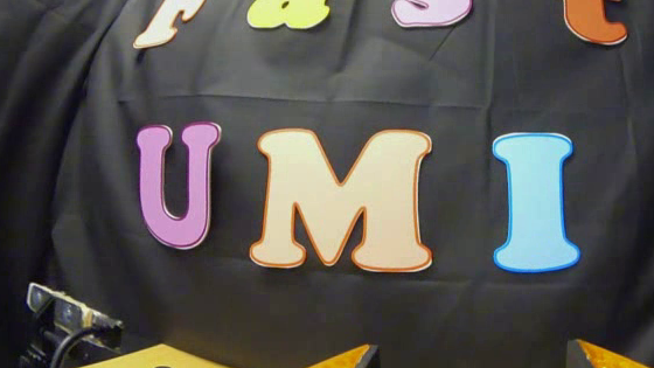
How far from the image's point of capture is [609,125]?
612 millimetres

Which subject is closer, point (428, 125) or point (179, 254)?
point (428, 125)

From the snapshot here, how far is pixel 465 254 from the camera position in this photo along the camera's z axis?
65.8 cm

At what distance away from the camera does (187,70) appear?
0.917 metres

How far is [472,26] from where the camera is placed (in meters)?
0.750

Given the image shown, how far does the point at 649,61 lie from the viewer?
59.6 centimetres

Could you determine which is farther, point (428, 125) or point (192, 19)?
point (192, 19)

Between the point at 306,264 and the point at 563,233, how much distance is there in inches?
20.34

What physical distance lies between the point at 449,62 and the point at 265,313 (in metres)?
0.729

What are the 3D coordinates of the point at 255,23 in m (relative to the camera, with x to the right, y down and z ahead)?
(-0.226, -0.459, 0.902)

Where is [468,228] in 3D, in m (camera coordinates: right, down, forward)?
(0.265, 0.097, 0.666)

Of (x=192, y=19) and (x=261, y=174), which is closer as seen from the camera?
(x=261, y=174)

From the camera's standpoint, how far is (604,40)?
2.108ft

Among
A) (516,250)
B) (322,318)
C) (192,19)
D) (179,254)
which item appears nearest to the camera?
(516,250)

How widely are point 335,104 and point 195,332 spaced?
0.685m

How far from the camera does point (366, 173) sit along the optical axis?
2.432ft

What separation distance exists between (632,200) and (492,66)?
0.455 m

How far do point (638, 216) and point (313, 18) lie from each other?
3.020 feet

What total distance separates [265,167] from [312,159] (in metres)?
0.105

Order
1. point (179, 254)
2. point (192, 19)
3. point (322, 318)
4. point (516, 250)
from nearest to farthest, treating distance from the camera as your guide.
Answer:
point (516, 250) → point (322, 318) → point (179, 254) → point (192, 19)

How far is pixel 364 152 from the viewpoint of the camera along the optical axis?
75.1cm

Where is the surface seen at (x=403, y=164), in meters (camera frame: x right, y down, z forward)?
(0.150, -0.044, 0.726)

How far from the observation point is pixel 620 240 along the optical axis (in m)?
0.566
